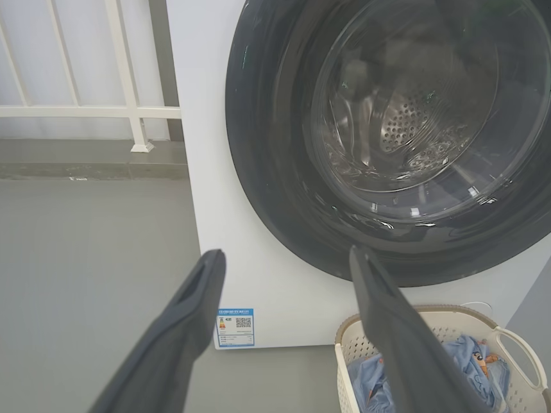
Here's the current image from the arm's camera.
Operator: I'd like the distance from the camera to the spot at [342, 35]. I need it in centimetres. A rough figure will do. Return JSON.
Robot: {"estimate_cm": 32}
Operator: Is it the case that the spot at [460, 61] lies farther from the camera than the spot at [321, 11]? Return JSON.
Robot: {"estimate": true}
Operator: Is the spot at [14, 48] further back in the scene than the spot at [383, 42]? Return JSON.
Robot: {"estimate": true}
